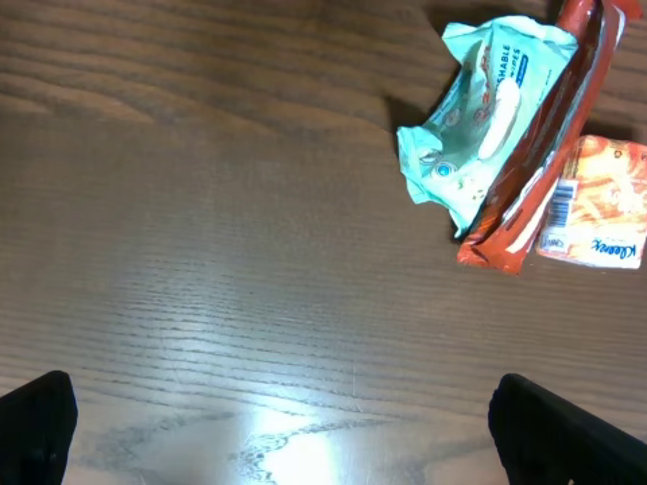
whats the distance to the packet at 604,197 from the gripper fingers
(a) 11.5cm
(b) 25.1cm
b
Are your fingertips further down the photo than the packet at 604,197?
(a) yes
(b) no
a
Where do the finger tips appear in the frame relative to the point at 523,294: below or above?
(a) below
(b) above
a
